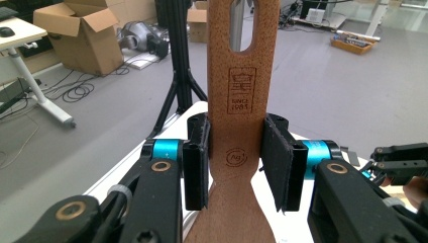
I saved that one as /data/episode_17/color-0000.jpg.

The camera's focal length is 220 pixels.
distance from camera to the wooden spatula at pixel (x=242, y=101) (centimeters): 8
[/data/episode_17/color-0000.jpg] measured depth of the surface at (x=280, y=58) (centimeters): 233
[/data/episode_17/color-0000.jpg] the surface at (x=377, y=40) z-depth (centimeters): 267
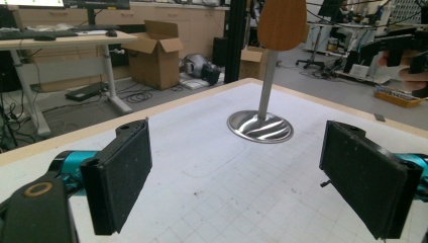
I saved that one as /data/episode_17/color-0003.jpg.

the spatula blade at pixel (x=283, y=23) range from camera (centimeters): 35
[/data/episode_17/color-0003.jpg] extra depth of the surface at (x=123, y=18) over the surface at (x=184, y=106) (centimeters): 181
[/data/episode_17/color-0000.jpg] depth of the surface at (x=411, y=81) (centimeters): 200
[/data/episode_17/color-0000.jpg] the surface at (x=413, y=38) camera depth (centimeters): 280
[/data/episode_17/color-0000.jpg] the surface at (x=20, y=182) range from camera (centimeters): 117
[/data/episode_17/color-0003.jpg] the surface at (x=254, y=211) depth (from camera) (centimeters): 29
